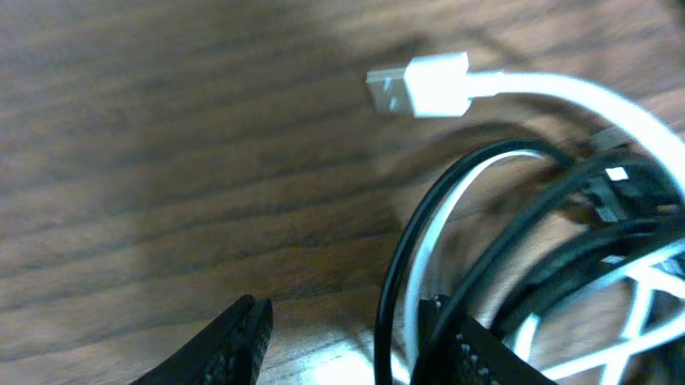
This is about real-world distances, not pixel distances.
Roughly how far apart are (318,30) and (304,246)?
0.208ft

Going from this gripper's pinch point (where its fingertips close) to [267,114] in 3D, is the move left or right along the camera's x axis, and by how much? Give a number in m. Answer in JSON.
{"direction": "left", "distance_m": 0.022}

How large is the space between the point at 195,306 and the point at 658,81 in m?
0.161

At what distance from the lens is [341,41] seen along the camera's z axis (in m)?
0.102

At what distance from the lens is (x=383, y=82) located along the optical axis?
0.336 ft

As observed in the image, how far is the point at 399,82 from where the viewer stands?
0.332ft

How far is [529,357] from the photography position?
0.365 ft

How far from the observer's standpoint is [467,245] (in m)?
0.108

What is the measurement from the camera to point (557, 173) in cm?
10.9

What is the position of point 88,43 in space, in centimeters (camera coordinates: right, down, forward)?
(-7.1, -4.2, 9.6)

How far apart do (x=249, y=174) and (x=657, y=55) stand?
134 mm

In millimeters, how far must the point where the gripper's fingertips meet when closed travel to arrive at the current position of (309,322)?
15

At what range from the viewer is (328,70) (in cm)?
10.2

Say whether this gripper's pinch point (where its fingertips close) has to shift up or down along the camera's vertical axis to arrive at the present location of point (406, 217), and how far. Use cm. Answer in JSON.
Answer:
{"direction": "up", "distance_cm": 2.6}

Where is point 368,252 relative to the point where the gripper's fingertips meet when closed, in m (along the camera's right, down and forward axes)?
(0.008, -0.016, 0.010)

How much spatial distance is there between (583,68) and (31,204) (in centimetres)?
16.9

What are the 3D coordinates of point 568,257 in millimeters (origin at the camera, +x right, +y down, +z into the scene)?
(66, 19, 102)

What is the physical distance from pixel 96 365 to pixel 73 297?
0.021 meters

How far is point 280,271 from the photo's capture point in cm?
10.4

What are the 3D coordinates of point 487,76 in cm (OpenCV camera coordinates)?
(4.2, -3.5, 10.3)

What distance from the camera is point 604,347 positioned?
0.114m
